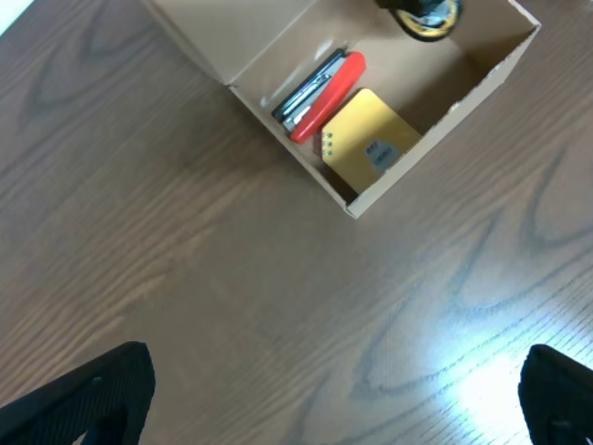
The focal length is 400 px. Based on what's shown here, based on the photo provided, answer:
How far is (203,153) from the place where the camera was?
1.407 feet

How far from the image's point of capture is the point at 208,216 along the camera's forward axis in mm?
422

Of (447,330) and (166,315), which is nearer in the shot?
(447,330)

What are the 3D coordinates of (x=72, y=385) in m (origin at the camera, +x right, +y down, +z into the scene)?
(-0.039, 0.029, 0.074)

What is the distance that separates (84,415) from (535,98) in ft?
1.349

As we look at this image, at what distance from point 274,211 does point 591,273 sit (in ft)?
0.978

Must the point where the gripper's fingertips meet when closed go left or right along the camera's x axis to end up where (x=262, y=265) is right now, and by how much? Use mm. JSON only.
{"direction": "left", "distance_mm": 41}

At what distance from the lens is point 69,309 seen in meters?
0.452

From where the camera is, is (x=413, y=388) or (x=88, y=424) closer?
(x=88, y=424)

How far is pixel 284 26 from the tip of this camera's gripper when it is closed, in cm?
27.9

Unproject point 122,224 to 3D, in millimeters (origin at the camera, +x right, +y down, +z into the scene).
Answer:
(-184, 2, 445)

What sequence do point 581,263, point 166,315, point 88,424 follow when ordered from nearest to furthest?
1. point 88,424
2. point 581,263
3. point 166,315

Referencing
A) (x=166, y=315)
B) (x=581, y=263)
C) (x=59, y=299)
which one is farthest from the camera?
(x=59, y=299)

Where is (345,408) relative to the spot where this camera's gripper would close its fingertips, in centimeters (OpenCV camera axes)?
(3.9, 14.3, 28.2)

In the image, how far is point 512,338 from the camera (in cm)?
34.6

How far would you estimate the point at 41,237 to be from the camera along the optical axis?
467 millimetres

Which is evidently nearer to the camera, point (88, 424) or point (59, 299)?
point (88, 424)

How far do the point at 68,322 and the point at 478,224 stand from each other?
436 mm

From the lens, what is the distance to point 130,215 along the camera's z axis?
443 mm

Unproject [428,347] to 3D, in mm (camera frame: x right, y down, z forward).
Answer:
(123, 117, 363)

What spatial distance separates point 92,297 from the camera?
0.447m

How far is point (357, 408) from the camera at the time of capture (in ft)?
1.228

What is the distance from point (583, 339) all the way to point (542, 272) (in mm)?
67

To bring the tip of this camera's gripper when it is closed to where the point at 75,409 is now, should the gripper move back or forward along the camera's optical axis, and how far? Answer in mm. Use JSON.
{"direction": "back", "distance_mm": 22}

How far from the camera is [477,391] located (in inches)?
13.77

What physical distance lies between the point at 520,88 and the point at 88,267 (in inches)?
18.75

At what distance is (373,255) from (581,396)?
314 millimetres
